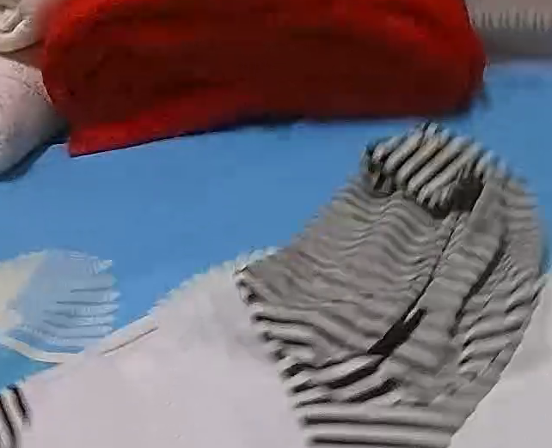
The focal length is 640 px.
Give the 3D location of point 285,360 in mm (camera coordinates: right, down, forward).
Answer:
(6, 96, 445)

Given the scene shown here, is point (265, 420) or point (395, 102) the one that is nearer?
point (265, 420)

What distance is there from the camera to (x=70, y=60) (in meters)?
0.82

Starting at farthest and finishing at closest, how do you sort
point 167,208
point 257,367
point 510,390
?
1. point 167,208
2. point 257,367
3. point 510,390

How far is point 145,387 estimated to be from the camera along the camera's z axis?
449 mm

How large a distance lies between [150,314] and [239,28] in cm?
39.0

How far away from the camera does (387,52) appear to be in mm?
752

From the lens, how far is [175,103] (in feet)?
2.81

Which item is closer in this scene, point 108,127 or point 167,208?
point 167,208

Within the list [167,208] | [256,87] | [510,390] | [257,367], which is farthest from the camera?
[256,87]

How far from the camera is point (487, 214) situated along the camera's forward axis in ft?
1.65

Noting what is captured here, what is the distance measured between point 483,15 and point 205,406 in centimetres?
102.9

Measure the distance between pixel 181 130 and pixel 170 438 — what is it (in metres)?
0.54

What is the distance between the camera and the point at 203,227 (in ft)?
2.15

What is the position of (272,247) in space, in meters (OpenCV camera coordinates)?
(-0.004, 0.022, 0.596)

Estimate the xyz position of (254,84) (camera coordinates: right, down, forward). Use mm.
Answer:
(-31, -181, 821)

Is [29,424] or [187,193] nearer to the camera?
[29,424]

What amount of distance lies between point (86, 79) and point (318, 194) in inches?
15.43

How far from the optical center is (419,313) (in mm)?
443

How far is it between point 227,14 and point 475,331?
505 millimetres

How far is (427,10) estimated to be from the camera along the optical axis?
0.73m

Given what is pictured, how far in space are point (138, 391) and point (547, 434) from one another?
284mm

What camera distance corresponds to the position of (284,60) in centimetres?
78.7
